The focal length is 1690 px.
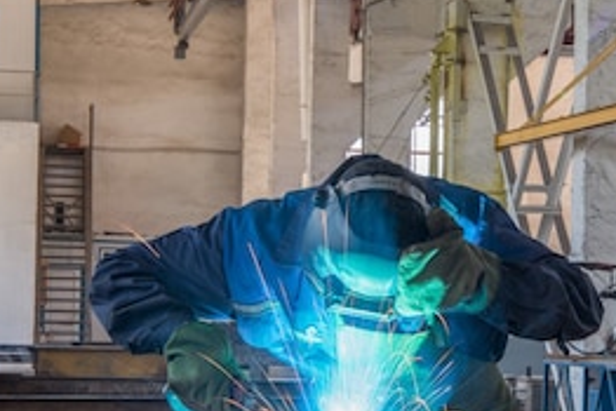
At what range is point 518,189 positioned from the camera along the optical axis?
13.4 m

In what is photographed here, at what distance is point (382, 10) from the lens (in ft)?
53.0

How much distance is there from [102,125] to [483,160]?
11593mm

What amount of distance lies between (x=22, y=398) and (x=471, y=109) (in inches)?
322

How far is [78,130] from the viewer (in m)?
25.0

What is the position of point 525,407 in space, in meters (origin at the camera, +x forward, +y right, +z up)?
(12.48, 1.62, -1.51)

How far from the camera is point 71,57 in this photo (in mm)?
25032

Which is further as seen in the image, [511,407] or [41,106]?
[41,106]

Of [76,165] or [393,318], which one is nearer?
[393,318]

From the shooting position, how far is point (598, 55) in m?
10.8

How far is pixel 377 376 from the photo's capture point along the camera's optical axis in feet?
13.1

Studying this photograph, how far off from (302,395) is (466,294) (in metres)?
1.07

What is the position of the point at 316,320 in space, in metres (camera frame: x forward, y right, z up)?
(4.07, 0.02, -0.28)

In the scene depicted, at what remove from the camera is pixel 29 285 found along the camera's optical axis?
21.7 meters

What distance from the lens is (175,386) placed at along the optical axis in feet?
12.7

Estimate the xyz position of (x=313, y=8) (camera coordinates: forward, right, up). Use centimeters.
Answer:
(1762, 7, 204)

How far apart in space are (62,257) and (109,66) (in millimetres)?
2953

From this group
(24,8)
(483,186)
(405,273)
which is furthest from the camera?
(24,8)

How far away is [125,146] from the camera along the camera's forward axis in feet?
82.2

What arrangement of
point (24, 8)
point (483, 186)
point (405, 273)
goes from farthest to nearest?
point (24, 8) > point (483, 186) > point (405, 273)

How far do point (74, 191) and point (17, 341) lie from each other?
3.49m

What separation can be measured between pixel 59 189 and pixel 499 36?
11.7 meters
